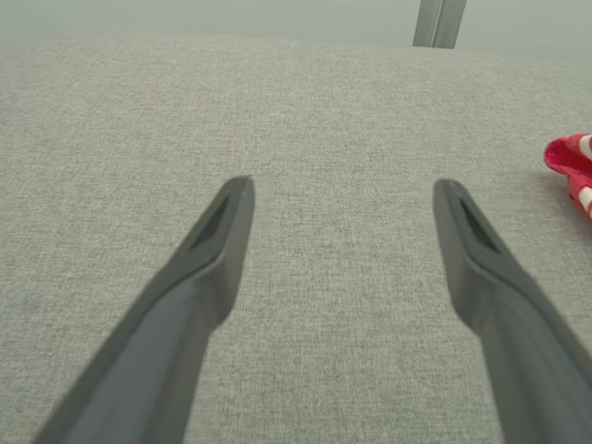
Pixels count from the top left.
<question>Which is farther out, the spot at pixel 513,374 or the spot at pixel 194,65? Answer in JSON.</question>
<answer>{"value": "spot at pixel 194,65"}</answer>
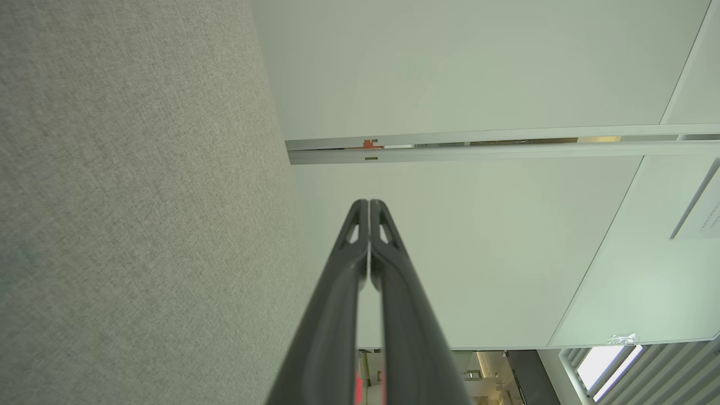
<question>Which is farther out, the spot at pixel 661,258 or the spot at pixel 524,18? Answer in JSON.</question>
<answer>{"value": "spot at pixel 661,258"}</answer>
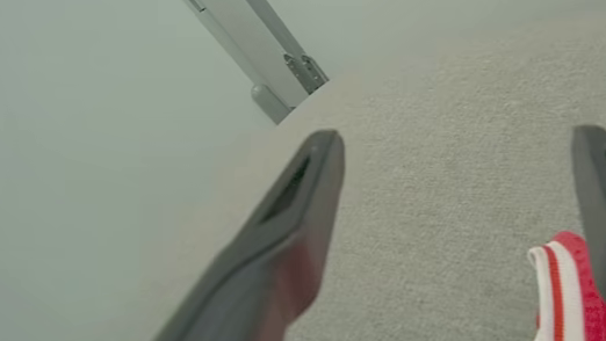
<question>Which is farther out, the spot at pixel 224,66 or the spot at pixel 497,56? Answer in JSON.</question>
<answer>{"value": "spot at pixel 224,66"}</answer>
